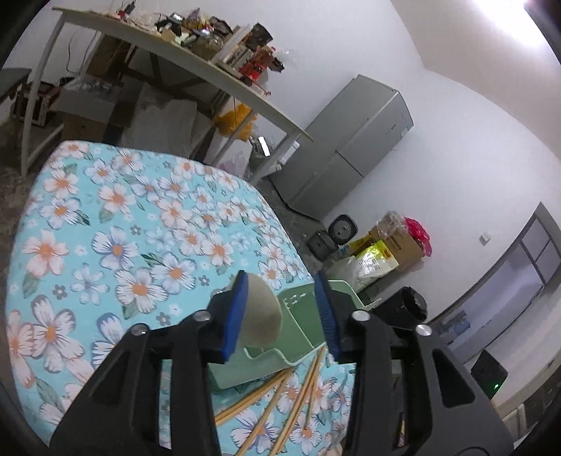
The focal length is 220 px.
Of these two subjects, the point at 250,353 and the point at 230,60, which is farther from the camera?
the point at 230,60

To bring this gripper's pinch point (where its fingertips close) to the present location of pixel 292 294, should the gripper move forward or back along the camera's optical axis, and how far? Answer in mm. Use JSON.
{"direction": "forward", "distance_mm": 93}

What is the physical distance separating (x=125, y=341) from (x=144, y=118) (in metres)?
1.117

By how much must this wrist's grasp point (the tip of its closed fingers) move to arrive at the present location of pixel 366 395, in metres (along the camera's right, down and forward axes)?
(0.023, 0.011, -0.091)

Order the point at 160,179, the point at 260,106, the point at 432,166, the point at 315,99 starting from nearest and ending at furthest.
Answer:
the point at 160,179, the point at 260,106, the point at 432,166, the point at 315,99

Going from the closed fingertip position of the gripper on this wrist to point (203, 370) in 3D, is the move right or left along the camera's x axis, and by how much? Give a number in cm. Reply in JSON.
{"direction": "left", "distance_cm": 2.4}

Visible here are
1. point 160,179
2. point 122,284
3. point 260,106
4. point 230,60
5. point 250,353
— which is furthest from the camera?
point 230,60

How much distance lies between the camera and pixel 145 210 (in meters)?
0.300

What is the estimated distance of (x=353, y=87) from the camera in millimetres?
1902

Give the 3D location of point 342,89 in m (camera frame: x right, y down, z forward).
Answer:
(0.675, -1.481, 2.002)

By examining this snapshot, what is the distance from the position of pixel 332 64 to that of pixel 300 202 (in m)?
1.543

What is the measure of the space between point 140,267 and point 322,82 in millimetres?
2359

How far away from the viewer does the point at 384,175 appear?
7.150 ft

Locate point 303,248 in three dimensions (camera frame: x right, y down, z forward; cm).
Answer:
(18.8, 21.6, 182.0)

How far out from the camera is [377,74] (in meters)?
1.943

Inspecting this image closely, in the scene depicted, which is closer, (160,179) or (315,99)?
(160,179)

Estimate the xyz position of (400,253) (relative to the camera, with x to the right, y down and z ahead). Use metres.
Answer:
(1.004, 0.260, 1.617)

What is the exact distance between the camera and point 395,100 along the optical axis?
1577 mm

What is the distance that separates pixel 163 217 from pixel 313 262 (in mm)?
1531

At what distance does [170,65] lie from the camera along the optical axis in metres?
1.081

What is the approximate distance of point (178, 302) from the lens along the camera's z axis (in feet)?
0.799

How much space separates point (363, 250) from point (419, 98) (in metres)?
2.102

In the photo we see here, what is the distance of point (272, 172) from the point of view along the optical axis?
225.1 cm

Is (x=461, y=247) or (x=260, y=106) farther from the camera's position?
(x=461, y=247)

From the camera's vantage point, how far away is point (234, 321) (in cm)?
8.1

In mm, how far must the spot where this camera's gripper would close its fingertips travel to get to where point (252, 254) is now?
291

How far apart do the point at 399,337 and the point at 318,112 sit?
2508mm
